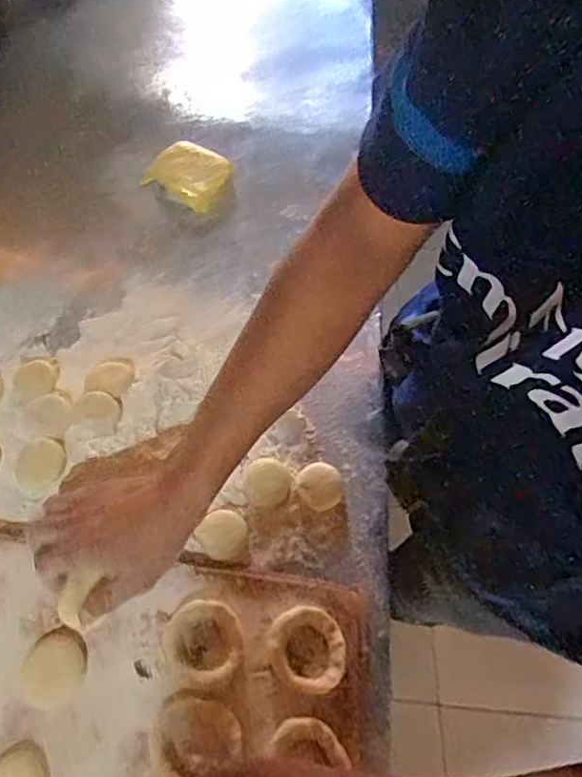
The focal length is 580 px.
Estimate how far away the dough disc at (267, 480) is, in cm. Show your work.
Edges: (267, 457), (267, 509)
Real size ≈ 5.4 cm
Apparent size = 509 - 457 = 52 px
Depth = focal length · real size / apparent size = 580 · 5.4 / 52 = 60.2 cm
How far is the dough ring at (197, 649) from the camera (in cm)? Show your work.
Edges: (201, 598), (201, 689)
Real size ≈ 7.9 cm
Apparent size = 689 - 598 = 91 px
Depth = focal length · real size / apparent size = 580 · 7.9 / 91 = 50.4 cm
